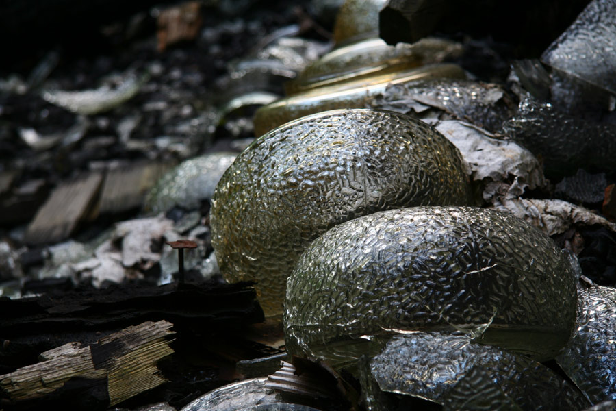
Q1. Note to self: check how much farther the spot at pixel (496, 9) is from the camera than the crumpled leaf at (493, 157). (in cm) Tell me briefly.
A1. by 7.0 cm

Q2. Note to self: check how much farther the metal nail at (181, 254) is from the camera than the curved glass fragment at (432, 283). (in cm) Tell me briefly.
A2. by 4.4 cm

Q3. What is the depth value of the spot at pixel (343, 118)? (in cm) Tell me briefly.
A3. Approximately 28.5 cm.

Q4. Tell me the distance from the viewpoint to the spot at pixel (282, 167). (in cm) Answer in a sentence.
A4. It's about 27.8 cm away.

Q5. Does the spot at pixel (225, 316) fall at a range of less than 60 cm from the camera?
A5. Yes

